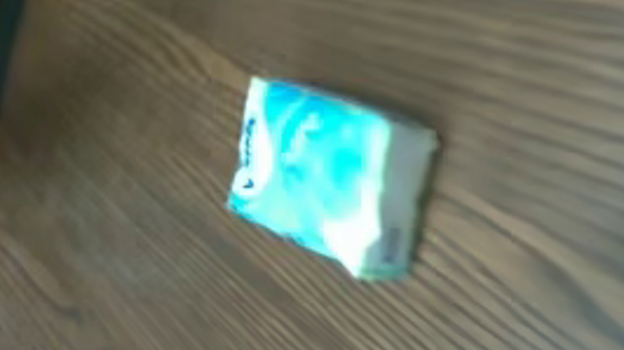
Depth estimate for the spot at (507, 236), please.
Depth: 9.2 in.
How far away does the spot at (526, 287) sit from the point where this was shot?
9.1 in.
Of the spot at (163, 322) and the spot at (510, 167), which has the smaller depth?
It's the spot at (510, 167).
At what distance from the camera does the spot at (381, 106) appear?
Roughly 10.7 in from the viewpoint.
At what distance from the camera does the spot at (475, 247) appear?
Its depth is about 9.6 in.
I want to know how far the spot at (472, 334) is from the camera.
Depth: 9.6 in.
